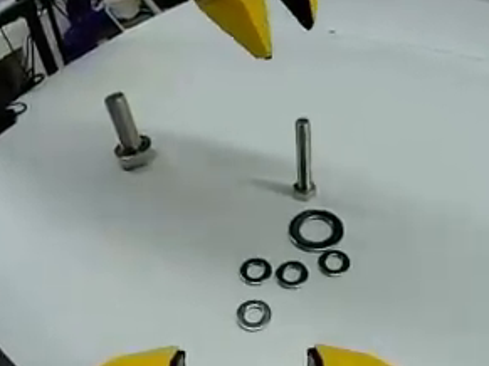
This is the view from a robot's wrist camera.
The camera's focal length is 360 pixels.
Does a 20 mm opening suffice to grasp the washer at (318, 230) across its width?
Nope.

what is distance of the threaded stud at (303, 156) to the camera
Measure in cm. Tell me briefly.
Seen from the camera, the threaded stud at (303, 156) lies at a depth of 23.5 cm.

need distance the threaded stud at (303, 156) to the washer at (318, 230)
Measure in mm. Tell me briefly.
The Euclidean distance from the threaded stud at (303, 156) to the washer at (318, 230) measures 50 mm.

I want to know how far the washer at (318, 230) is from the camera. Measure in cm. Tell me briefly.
In camera coordinates, the washer at (318, 230) has a depth of 22.8 cm.

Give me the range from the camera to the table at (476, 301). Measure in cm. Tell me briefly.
The distance from the camera to the table at (476, 301) is 16.5 cm.

